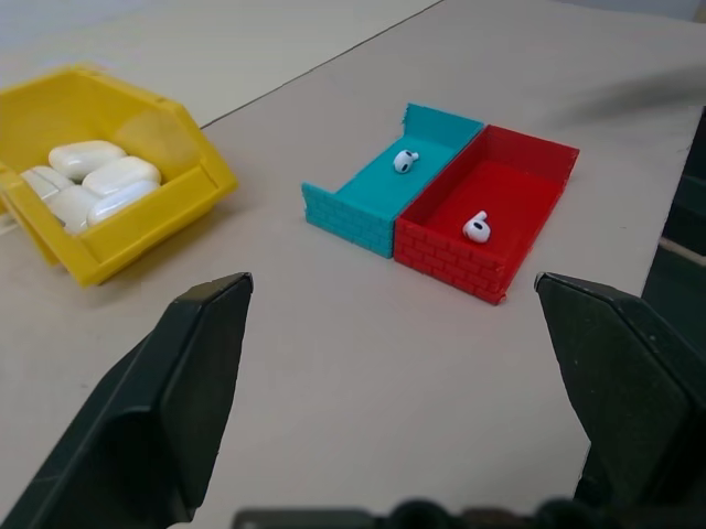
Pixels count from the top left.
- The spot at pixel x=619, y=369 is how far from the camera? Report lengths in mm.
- Approximately 72 mm
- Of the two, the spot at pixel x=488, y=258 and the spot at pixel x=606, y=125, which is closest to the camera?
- The spot at pixel x=488, y=258
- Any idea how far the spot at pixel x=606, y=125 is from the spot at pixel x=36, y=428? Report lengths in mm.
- Approximately 461 mm
